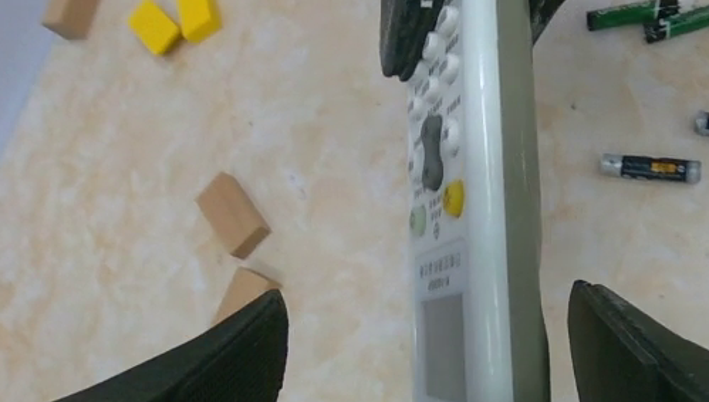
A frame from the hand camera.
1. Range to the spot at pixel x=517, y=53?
12.1 cm
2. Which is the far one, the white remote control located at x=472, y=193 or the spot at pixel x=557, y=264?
the spot at pixel x=557, y=264
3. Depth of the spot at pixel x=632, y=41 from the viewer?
28.5 cm
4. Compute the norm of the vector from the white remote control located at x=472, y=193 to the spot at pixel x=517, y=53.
3.0 cm
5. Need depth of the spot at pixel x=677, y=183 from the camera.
25.4 cm
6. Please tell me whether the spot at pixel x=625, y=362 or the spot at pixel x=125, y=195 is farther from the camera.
the spot at pixel x=125, y=195
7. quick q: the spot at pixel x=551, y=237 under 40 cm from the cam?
yep
